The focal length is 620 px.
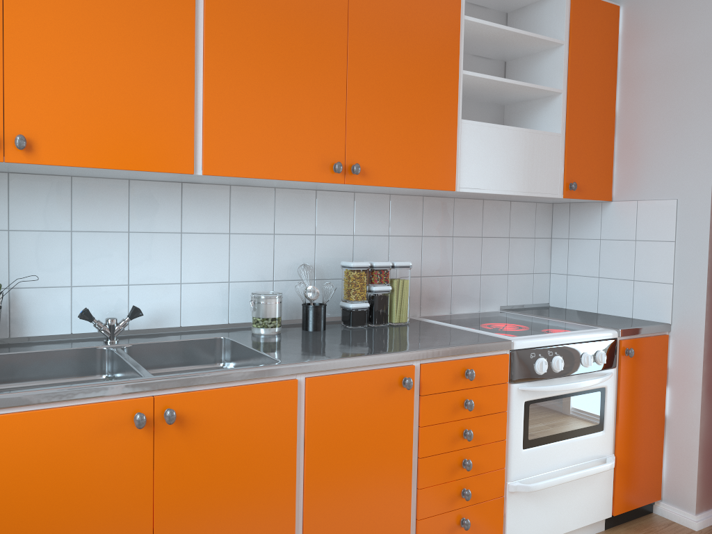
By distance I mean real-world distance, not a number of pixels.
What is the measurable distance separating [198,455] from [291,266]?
1.01 m

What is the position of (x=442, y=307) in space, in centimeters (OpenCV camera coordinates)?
(50, 23, 292)

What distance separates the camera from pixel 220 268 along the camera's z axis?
234 cm

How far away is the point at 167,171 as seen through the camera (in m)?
1.87

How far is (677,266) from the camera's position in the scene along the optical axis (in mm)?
2702

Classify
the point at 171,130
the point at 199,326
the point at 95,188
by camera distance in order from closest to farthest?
the point at 171,130 < the point at 95,188 < the point at 199,326

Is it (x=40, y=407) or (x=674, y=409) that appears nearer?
(x=40, y=407)

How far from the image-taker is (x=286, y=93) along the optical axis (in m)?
2.05

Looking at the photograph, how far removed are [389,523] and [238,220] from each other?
1.20 meters

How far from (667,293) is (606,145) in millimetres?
740

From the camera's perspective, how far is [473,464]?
2.15 metres

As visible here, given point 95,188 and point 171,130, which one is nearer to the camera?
point 171,130

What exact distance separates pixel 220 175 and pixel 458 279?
1.44m

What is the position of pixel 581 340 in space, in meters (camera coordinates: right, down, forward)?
(0.96, 0.31, 2.42)

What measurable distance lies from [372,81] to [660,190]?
147cm

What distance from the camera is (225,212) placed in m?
2.35

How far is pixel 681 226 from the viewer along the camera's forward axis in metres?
2.68

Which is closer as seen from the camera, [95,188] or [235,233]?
[95,188]

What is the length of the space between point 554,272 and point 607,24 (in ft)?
4.04

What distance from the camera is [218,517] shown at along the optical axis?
168 centimetres

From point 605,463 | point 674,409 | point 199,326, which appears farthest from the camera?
point 674,409

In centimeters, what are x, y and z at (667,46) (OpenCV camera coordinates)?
(146, -94, 273)

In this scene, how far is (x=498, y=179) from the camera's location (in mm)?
2587
